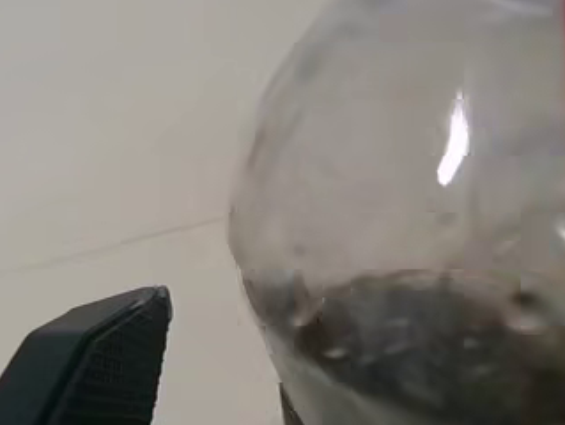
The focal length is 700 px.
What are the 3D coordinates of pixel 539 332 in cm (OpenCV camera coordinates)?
(2.6, 1.2, 6.7)

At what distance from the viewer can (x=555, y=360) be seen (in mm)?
65

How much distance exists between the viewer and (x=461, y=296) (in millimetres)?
72

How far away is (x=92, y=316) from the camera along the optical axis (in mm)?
86

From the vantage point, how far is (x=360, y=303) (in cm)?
7.3

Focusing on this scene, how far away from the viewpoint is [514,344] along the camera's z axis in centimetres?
6.7

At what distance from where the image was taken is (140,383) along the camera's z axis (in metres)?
0.090

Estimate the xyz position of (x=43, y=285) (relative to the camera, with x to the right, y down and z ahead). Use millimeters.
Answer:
(-74, 23, 223)

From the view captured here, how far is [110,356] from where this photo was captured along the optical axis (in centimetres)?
8.1

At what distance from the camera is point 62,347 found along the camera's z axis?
0.250 ft

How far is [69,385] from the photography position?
71 millimetres

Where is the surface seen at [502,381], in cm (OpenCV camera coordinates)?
(2.1, 1.6, 6.5)
